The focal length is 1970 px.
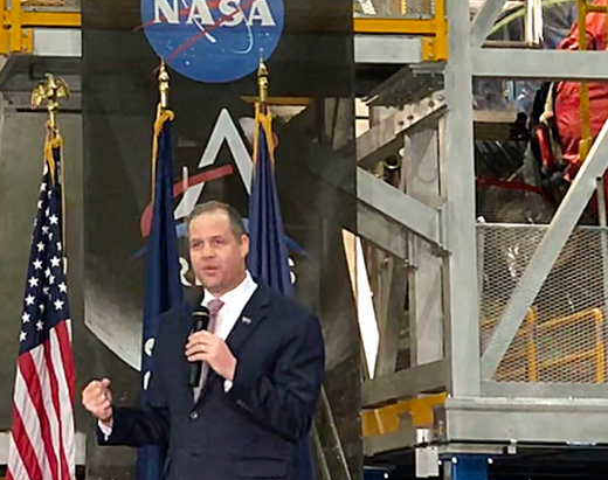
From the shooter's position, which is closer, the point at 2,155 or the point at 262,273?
the point at 262,273

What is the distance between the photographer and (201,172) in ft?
42.7

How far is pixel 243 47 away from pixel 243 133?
60 cm

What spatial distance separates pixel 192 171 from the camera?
13.0 m

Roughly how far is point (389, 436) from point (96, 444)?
8.92 ft

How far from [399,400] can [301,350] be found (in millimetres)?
3333

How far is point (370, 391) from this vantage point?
15.1m

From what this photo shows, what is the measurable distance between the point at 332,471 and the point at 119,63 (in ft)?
9.94

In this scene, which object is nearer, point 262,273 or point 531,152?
point 262,273

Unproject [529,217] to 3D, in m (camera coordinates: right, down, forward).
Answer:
(1.74, -0.17, 15.27)

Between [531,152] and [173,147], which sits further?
[531,152]

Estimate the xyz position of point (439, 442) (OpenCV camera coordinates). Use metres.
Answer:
(0.90, 1.35, 13.10)

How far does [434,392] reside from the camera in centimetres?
1373

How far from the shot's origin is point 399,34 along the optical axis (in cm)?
1359

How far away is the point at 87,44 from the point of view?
42.8 feet

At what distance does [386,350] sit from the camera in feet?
50.4

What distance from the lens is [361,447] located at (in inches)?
497

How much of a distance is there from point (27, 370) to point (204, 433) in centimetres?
206

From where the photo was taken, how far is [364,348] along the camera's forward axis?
1682 centimetres

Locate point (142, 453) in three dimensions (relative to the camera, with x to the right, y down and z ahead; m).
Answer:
(-1.01, 1.33, 12.26)

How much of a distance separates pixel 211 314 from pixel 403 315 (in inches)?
178
